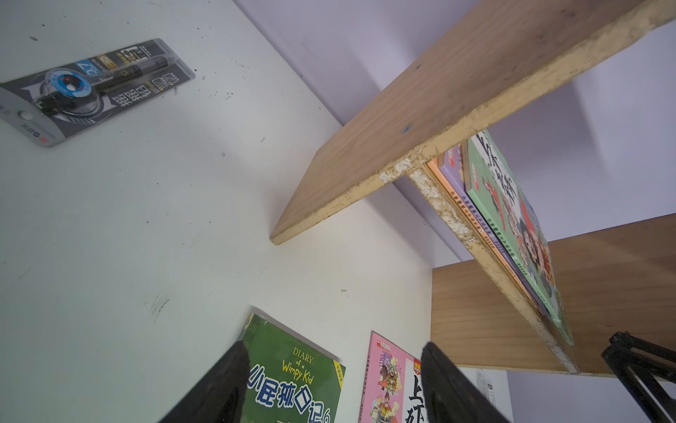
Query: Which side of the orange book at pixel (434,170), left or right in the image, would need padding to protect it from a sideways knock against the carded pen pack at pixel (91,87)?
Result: left
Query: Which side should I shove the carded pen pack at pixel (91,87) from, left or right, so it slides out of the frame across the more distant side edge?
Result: left
